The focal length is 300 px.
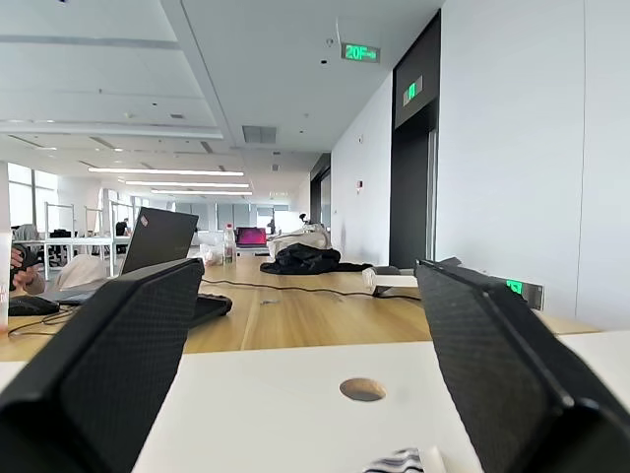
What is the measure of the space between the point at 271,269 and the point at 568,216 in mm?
1207

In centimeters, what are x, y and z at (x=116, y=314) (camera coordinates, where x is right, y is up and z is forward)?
(-3.9, -1.2, 5.9)

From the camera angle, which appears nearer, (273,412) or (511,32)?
(273,412)

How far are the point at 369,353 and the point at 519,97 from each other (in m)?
1.593

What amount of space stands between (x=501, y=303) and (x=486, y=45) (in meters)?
2.084

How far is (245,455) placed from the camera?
22.3 cm

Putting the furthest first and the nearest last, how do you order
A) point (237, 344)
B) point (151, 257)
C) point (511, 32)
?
point (511, 32) → point (151, 257) → point (237, 344)

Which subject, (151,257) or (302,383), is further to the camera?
(151,257)

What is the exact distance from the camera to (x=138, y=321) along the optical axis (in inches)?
2.57

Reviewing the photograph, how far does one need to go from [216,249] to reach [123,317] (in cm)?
149.2

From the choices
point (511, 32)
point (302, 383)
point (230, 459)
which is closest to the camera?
point (230, 459)

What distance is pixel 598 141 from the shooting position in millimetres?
1063

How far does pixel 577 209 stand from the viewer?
3.751 feet

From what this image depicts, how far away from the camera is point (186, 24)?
207.5 cm

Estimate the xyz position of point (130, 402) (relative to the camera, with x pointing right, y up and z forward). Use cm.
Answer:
(-3.9, -3.1, 6.2)

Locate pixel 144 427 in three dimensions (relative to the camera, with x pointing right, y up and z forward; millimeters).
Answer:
(-38, -39, 67)

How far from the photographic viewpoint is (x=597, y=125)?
1065mm

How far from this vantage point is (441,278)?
8.2 cm

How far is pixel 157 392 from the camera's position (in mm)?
72

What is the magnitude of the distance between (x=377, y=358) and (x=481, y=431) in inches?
13.20

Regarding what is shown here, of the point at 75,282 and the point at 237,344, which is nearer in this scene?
the point at 237,344

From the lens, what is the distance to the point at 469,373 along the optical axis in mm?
71

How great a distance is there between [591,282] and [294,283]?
1.093m
